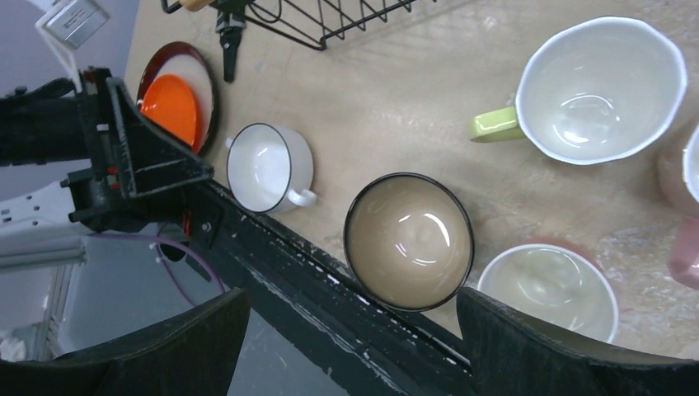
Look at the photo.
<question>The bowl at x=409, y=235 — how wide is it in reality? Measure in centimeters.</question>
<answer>12 cm</answer>
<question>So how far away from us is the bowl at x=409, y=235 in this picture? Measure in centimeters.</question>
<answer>38 cm</answer>
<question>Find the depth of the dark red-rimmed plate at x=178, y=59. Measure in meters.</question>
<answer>0.56 m</answer>
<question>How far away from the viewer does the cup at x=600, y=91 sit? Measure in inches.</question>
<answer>10 in</answer>
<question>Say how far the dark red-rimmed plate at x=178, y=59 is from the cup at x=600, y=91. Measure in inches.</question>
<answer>22 in</answer>
